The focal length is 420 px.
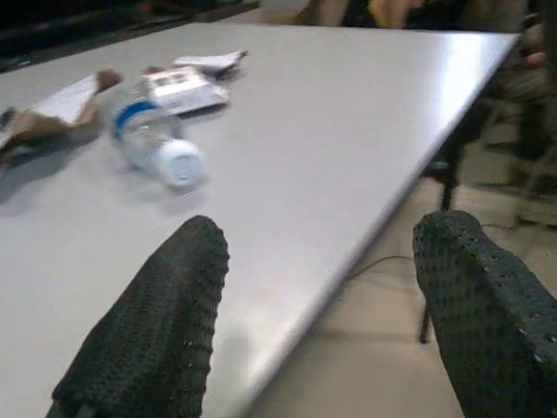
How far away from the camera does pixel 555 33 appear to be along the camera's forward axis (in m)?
0.841

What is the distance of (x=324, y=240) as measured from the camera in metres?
0.256

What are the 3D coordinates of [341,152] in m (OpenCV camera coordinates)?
(0.053, -0.047, 0.353)

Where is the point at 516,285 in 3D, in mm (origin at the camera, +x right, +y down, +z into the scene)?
(38, 12, 67)

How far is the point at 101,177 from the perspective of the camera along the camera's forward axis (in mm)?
340

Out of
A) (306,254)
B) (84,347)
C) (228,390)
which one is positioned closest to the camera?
(84,347)

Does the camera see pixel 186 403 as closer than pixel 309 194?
Yes

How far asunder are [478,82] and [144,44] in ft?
2.001

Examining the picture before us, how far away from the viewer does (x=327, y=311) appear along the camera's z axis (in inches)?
8.67

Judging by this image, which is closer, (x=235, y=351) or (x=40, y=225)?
(x=235, y=351)

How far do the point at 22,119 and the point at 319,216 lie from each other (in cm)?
23.8

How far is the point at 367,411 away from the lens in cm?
88.1

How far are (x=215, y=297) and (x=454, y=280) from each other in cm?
5.0

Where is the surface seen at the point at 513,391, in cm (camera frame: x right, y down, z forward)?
(3.5, 2.7, 6.1)

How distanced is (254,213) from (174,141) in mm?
81

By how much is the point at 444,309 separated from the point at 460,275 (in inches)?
0.41

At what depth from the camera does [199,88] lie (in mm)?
440

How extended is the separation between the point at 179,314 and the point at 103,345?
0.039ft

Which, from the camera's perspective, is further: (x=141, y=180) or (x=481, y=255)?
(x=141, y=180)

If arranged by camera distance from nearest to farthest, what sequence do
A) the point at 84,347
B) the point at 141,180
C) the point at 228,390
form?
the point at 84,347
the point at 228,390
the point at 141,180

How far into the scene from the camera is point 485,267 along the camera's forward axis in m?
0.072

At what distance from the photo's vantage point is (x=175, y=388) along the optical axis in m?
0.065

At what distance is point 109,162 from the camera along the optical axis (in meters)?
0.363
